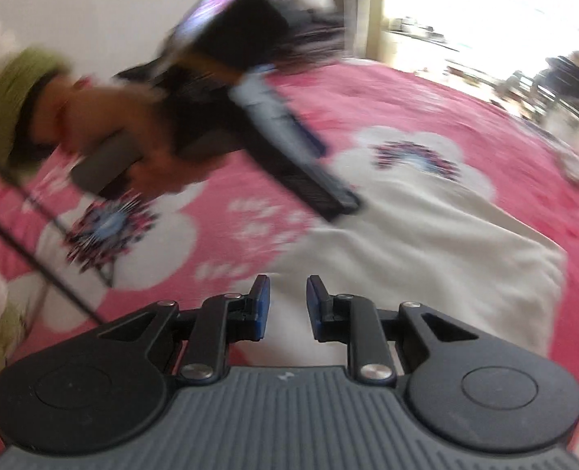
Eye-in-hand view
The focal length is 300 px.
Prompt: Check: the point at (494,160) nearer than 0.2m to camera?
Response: no

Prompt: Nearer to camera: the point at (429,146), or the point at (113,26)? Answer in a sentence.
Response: Of the point at (429,146) and the point at (113,26), the lower depth value goes to the point at (429,146).

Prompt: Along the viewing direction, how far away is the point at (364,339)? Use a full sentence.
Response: The distance between the camera and the point at (364,339) comes out to 0.072m.

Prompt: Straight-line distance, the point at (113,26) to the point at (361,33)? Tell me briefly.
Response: Straight-line distance, the point at (113,26) to the point at (361,33): 1.523m.

